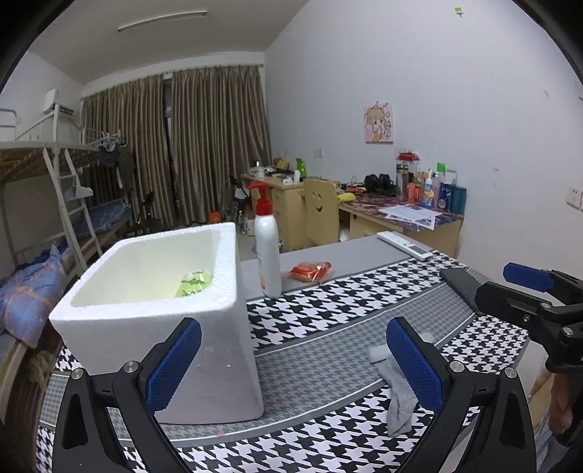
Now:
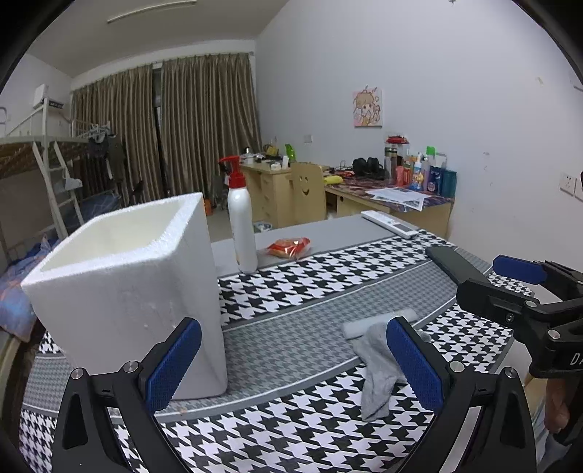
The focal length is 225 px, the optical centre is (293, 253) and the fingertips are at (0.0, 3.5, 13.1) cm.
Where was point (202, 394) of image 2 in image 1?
[239, 418]
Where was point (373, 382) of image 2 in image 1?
[398, 402]
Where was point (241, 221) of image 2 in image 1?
[268, 248]
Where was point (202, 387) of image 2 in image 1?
[240, 411]
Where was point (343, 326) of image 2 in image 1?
[368, 350]
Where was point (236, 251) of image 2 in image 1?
[261, 276]
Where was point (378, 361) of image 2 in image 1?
[402, 384]
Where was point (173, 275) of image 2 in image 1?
[233, 322]
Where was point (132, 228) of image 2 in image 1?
[161, 255]
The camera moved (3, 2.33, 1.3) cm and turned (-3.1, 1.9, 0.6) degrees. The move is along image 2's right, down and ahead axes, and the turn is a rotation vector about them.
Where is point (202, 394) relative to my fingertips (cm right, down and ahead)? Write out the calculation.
Match in image 1: (239, 418)
Lens distortion: too large to triangulate
Estimated depth ≈ 17.5 cm
Right of the camera ≈ -8.9 cm
Down from the camera ≈ 13.9 cm
Offset = (right, down, depth) − fingertips = (-8.9, 13.9, 17.5) − (0.0, 3.5, 13.1) = (-8.9, 10.4, 4.4) cm
Between the fingers? no
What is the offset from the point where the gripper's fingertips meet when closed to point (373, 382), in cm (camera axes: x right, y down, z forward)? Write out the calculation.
Match in image 1: (398, 402)
Lens distortion: too large to triangulate
Estimated depth ≈ 17.2 cm
Right of the camera ≈ 7.3 cm
Down from the camera ≈ 11.9 cm
Offset = (right, down, depth) − fingertips = (7.3, 11.9, 17.2) − (0.0, 3.5, 13.1) = (7.3, 8.4, 4.1) cm
Between the fingers? no
